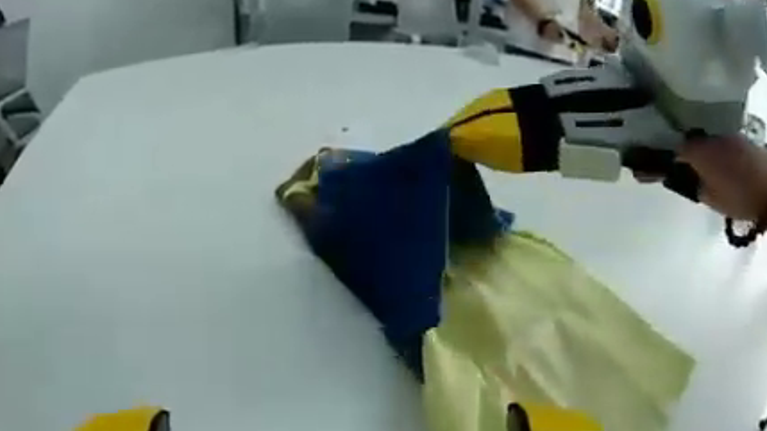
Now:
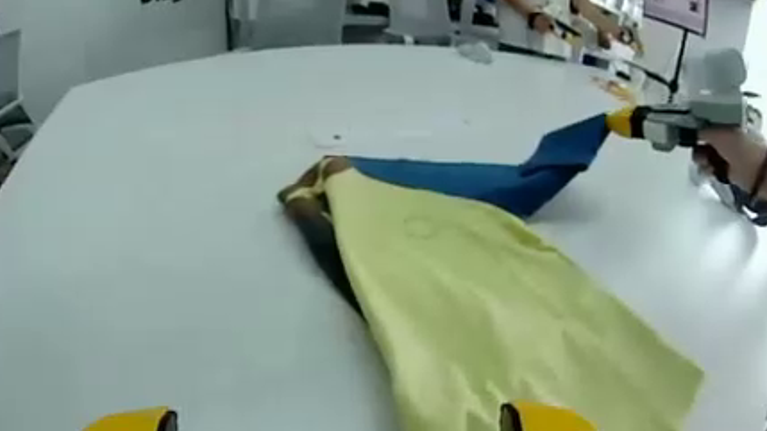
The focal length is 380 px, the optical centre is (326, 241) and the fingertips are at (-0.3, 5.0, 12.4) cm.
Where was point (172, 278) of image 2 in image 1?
[174, 267]
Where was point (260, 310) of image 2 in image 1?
[258, 300]
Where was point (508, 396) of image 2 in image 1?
[509, 386]
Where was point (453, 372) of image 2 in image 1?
[451, 361]
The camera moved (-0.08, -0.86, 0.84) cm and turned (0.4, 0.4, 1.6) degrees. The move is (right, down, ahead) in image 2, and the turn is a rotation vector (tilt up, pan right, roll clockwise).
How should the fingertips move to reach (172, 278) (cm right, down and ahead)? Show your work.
Same point in image 1: (174, 267)
Lens distortion: too large to triangulate
Depth: about 28.0 cm
Right of the camera: about -12.1 cm
Down from the camera: about 2.9 cm
Offset = (right, down, depth) - fingertips = (-12.1, 2.9, 28.0) - (-0.3, 5.0, 12.4) = (-11.8, -2.1, 15.6) cm
Is that point where the fingertips would close? no
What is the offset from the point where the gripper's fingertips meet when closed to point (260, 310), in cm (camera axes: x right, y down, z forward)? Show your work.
Same point in image 1: (258, 300)
Lens distortion: too large to triangulate
Depth: about 25.9 cm
Right of the camera = (x - centre x) * depth / focal length = (260 - 326) * 25.9 / 380 = -4.5 cm
Down from the camera = (y - centre y) * depth / focal length = (310 - 241) * 25.9 / 380 = 4.7 cm
Offset = (right, down, depth) - fingertips = (-4.5, 4.7, 25.9) - (-0.3, 5.0, 12.4) = (-4.2, -0.3, 13.5) cm
Is that point where the fingertips would close? no
